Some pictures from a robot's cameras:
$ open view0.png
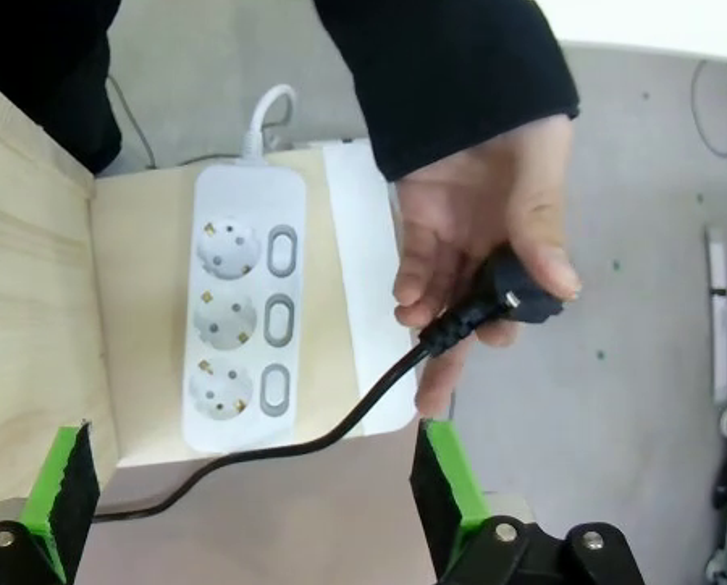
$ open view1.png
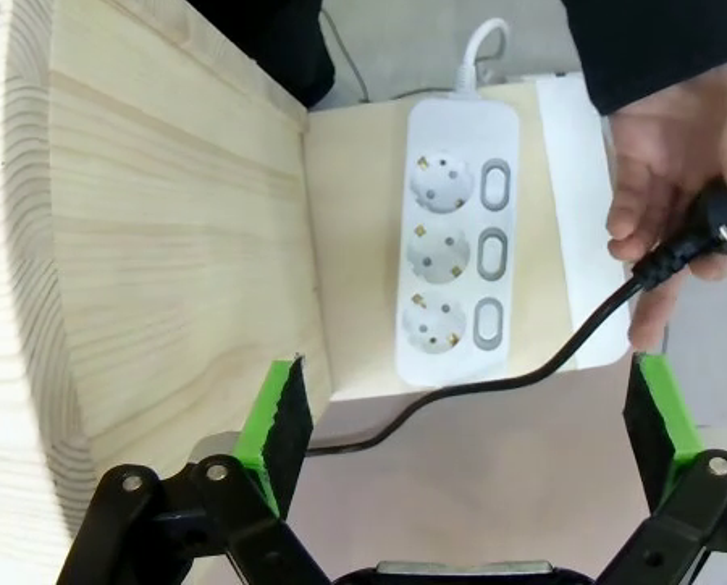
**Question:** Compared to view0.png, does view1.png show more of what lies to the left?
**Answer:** Yes

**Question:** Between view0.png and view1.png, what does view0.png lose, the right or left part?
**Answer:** Left

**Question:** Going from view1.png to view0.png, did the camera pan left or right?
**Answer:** Right

